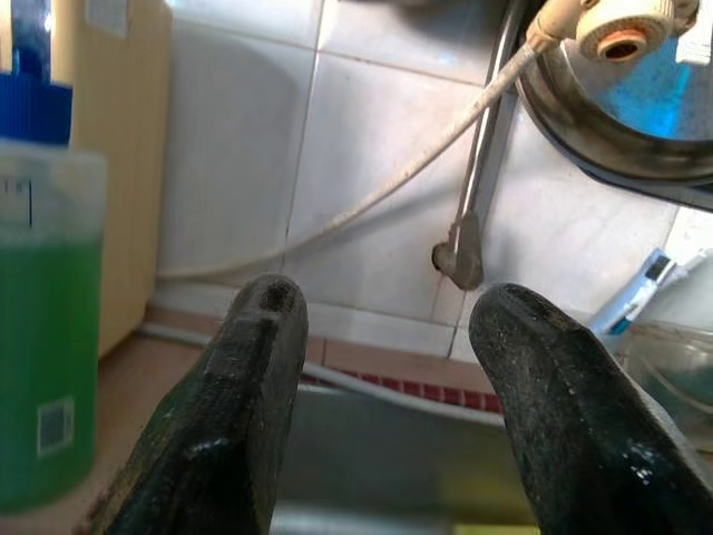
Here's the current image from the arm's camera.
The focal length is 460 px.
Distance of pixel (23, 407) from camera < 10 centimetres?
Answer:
No
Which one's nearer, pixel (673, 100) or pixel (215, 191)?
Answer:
Pixel (673, 100)
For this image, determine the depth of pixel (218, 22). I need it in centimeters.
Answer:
38.9 centimetres
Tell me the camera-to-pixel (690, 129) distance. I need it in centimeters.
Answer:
35.0 centimetres
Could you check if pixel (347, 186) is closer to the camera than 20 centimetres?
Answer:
No
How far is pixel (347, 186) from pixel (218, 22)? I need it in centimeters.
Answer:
17.9 centimetres
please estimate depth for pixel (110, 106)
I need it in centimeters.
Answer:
26.9 centimetres
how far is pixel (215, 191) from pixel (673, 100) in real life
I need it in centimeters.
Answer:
39.0 centimetres
